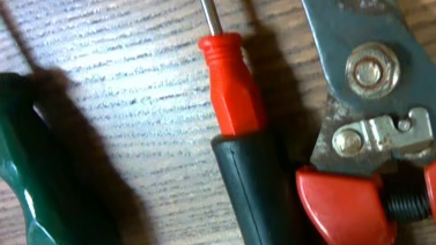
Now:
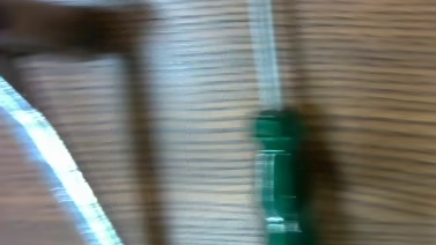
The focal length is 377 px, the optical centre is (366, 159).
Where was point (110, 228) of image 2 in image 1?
out of view
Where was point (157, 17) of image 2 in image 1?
out of view
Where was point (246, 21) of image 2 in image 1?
out of view
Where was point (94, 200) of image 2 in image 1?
out of view
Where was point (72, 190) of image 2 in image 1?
out of view
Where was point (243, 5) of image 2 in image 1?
out of view
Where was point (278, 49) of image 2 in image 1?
out of view
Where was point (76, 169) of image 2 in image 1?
out of view
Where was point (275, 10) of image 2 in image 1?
out of view
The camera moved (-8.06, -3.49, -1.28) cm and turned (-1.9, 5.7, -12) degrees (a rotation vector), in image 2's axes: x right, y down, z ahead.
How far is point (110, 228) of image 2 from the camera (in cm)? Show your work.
In image 1: out of view, so can't triangulate
Depth ≈ 13.5 cm
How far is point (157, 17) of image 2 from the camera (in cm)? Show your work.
In image 1: out of view, so can't triangulate
Depth ≈ 10.8 cm
